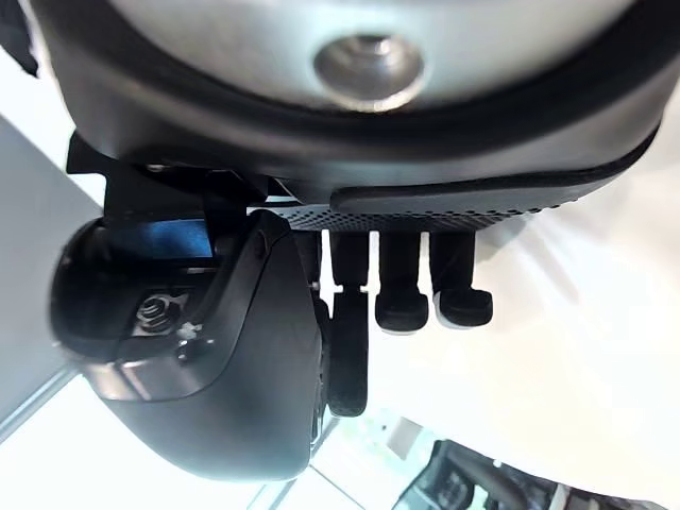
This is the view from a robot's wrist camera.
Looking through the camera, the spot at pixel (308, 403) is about 0.077 metres away.
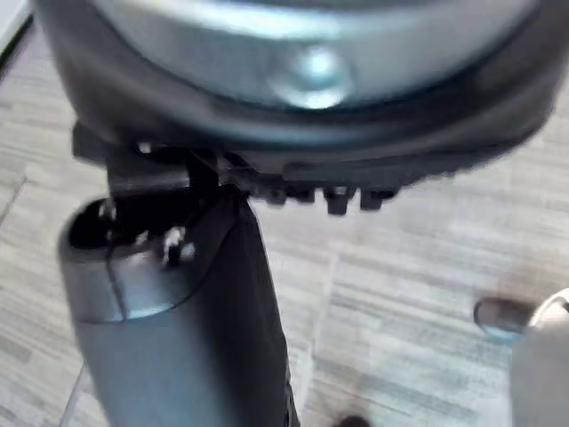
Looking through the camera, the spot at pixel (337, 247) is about 0.606 metres away.
